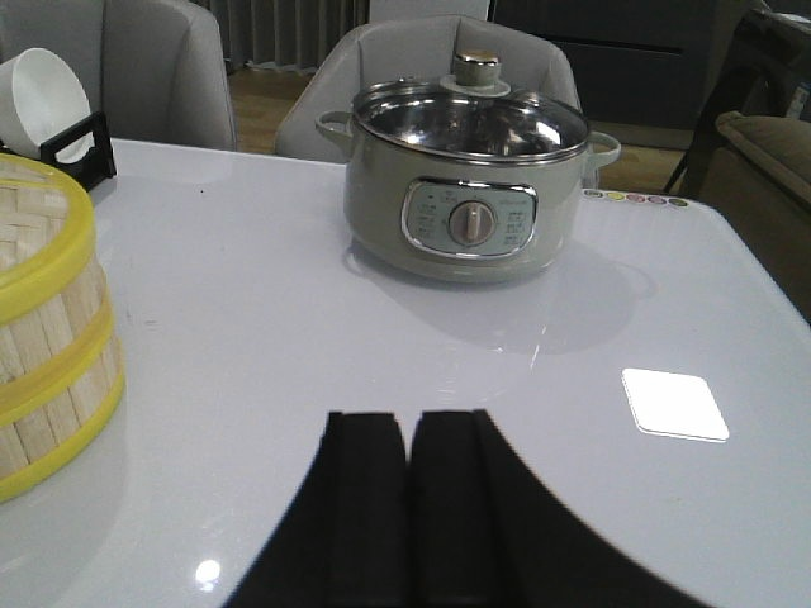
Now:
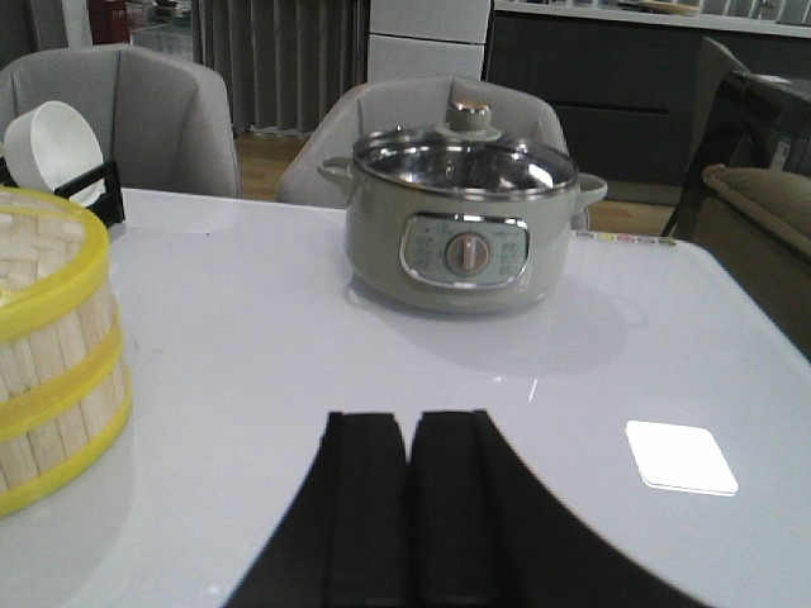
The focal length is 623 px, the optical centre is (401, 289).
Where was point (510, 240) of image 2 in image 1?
[516, 208]
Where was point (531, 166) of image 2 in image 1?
[541, 125]
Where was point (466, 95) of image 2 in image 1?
[473, 38]
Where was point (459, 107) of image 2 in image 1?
[466, 58]
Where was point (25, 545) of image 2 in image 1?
[18, 533]
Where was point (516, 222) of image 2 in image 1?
[523, 189]
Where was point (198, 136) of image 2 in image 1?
[190, 82]
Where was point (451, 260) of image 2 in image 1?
[455, 229]
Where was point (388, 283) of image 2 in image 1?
[389, 249]
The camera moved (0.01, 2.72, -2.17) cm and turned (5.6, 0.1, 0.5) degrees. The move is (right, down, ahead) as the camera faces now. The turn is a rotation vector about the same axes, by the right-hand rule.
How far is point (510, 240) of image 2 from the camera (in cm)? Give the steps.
Same point in image 1: (516, 208)
Lens distortion: small
Corrected for the turn = (516, 208) rotated by (-5.6, -0.1, -0.5) degrees = (514, 268)
Parallax in y = 268 - 240 = 28 px
Pixels from centre = 268 - 289 = -21 px
Depth = (focal length · move down - pixels from centre · move ahead) / parallax = (623 · 2.72 - (-21) · (-2.17)) / 28 = (1694.56 - 45.57) / 28 = 1648.99 / 28 = 58.9 cm
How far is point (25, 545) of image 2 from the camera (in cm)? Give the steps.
Same point in image 1: (18, 533)
Lens distortion: small
Corrected for the turn = (18, 533) rotated by (-5.6, -0.1, -0.5) degrees = (2, 610)
Parallax in y = 610 - 545 = 65 px
Pixels from centre = 610 - 289 = 321 px
Depth = (focal length · move down - pixels from centre · move ahead) / parallax = (623 · 2.72 - 321 · (-2.17)) / 65 = (1694.56 - (-696.57)) / 65 = 2391.13 / 65 = 36.8 cm
